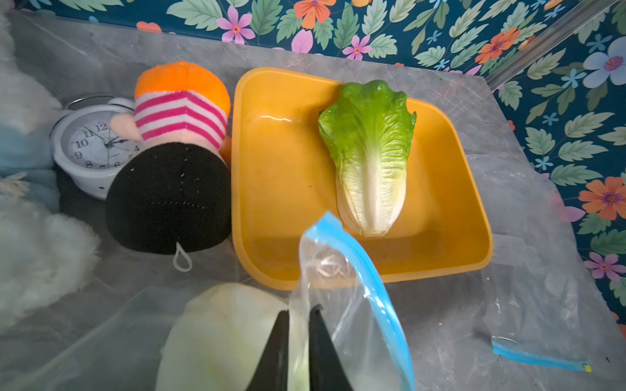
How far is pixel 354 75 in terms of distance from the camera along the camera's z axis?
437mm

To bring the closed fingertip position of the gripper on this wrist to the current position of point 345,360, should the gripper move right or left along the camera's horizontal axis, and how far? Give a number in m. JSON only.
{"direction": "right", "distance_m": 0.020}

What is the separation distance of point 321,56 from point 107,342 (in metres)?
0.489

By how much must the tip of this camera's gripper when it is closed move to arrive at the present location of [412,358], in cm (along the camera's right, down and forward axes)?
(14.4, 14.8, 18.9)

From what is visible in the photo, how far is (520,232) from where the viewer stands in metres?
0.432

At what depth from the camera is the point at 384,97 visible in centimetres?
27.6

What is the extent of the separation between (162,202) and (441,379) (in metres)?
0.386

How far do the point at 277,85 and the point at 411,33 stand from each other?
34.5cm

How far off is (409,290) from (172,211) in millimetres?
317

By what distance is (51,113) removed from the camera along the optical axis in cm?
17.1

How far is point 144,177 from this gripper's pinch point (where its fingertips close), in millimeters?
158

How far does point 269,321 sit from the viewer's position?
0.581 feet

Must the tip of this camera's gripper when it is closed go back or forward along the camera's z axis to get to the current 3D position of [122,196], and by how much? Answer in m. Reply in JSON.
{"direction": "forward", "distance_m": 0.070}

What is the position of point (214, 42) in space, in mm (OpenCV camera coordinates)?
(-144, -236, 356)

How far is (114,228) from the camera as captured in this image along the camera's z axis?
17.6 cm

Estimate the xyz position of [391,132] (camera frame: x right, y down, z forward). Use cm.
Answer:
(11.1, -7.5, 27.4)

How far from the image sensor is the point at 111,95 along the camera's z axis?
274 mm

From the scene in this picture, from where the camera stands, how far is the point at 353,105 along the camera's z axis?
0.916ft

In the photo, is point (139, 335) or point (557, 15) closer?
point (139, 335)

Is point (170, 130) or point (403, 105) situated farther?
point (403, 105)

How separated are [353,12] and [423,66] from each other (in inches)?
10.02

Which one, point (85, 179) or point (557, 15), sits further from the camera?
point (557, 15)

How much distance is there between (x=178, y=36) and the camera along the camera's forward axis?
338mm

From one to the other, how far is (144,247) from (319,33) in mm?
424

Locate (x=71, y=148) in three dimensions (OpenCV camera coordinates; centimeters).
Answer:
(-21.6, -4.2, 20.3)

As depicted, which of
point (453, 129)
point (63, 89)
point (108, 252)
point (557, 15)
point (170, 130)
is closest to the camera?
point (170, 130)

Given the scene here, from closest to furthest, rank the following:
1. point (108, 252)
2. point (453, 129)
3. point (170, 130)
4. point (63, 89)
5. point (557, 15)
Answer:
point (170, 130), point (108, 252), point (63, 89), point (453, 129), point (557, 15)
